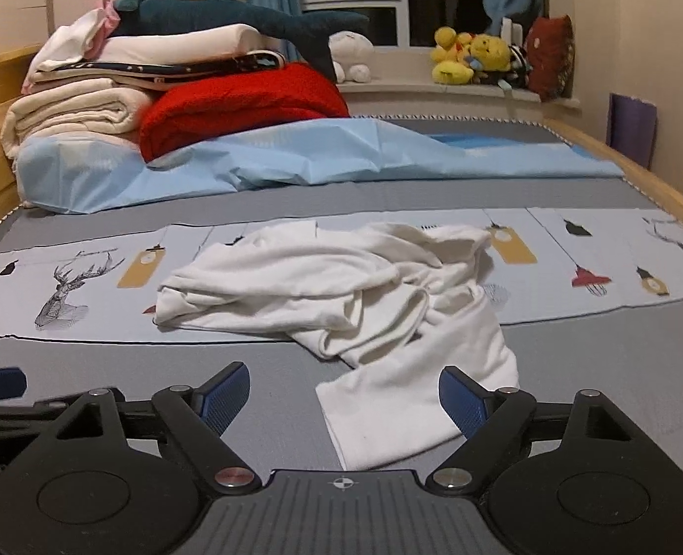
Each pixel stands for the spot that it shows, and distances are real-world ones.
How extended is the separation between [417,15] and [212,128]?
1670 mm

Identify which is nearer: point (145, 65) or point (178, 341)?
point (178, 341)

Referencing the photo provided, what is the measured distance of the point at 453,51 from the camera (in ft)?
4.178

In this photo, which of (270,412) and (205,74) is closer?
(270,412)

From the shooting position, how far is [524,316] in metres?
0.415

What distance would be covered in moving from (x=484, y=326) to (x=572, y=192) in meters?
0.598

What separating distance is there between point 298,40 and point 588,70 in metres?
1.131

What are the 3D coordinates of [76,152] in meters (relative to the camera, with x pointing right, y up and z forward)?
(-0.714, 0.340, 0.770)

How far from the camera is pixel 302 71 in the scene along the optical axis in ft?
2.966

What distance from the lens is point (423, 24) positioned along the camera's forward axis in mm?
1781

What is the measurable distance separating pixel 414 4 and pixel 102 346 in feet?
7.384

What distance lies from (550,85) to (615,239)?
972mm

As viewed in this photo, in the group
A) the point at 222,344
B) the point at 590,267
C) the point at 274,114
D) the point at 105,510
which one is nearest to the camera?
the point at 105,510

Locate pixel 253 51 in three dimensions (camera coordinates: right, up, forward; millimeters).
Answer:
(-240, 612, 849)

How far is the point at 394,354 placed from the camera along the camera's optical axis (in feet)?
1.133

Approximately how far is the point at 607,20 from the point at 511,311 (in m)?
1.466

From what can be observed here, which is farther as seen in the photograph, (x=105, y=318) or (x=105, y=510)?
(x=105, y=318)

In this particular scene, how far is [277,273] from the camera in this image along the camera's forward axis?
43.9cm

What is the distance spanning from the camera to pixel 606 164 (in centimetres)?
82.6

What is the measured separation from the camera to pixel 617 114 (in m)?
0.975

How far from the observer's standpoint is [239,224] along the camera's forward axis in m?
0.670

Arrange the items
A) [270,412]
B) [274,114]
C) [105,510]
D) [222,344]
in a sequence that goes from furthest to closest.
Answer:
[274,114]
[222,344]
[270,412]
[105,510]

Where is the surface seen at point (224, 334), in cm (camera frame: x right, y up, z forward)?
(-13.9, -6.8, 42.3)
